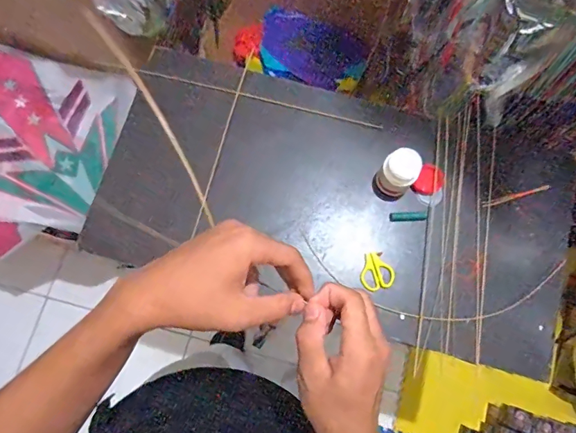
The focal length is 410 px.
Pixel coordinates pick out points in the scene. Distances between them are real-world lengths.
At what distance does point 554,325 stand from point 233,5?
1.47 m

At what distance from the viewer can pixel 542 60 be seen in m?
0.71

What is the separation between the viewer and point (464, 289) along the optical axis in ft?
2.18

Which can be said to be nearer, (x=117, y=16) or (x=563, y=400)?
(x=117, y=16)

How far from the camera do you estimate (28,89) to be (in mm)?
1009

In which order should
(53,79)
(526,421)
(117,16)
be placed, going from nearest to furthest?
1. (117,16)
2. (53,79)
3. (526,421)

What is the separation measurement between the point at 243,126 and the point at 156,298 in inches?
19.12

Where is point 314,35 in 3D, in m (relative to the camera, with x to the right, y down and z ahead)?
(0.089, -0.606, 1.385)

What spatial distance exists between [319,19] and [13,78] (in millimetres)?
910

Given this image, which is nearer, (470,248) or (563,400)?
(470,248)

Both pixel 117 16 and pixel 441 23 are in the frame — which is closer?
pixel 117 16

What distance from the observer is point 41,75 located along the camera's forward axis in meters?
1.02

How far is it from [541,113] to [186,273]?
81.4 centimetres

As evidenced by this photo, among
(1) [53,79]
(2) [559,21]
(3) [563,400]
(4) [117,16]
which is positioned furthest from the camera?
(3) [563,400]

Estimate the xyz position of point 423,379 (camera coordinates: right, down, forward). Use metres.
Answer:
(0.456, 0.551, 1.355)

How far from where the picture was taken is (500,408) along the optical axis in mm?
1221

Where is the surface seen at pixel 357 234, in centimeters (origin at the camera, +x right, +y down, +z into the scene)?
(11.8, 3.2, 69.1)

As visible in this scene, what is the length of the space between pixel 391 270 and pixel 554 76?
0.46 meters

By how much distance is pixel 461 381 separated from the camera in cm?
131.4

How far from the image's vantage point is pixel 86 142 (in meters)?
1.02

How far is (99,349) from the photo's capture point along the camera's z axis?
294 millimetres

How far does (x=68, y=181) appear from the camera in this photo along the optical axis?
3.218ft

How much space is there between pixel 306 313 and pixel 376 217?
391 millimetres
